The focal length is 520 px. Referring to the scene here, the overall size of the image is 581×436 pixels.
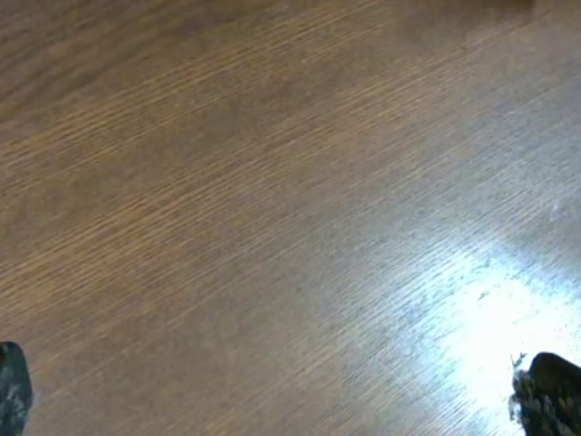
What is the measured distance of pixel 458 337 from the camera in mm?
289

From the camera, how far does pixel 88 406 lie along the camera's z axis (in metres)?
0.23

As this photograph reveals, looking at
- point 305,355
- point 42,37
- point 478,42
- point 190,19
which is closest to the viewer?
point 42,37

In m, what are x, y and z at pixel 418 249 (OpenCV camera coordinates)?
(0.069, 0.017, 0.279)

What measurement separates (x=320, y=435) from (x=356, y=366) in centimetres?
3.8

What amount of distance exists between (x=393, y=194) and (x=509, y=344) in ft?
0.38

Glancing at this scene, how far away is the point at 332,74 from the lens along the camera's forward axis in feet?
0.86

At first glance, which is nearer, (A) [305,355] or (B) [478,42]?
(A) [305,355]

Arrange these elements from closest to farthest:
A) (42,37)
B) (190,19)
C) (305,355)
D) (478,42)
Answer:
(42,37)
(190,19)
(305,355)
(478,42)

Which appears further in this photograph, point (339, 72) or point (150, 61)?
point (339, 72)

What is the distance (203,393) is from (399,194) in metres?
0.14

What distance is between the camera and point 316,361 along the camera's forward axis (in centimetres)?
26.1

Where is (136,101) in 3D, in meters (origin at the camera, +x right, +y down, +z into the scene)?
(-0.069, -0.052, 0.230)

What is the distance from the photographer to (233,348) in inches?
9.71

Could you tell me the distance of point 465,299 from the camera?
290 mm

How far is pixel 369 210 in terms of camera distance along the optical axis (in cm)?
26.9

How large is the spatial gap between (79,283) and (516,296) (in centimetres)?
23.5

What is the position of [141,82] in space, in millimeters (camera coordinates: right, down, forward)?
(-67, -61, 230)

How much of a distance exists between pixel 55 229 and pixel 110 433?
0.09 metres

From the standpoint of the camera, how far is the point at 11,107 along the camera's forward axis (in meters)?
0.21

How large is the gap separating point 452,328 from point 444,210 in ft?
0.21

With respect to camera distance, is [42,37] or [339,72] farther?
[339,72]

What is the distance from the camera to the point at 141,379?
0.764 ft
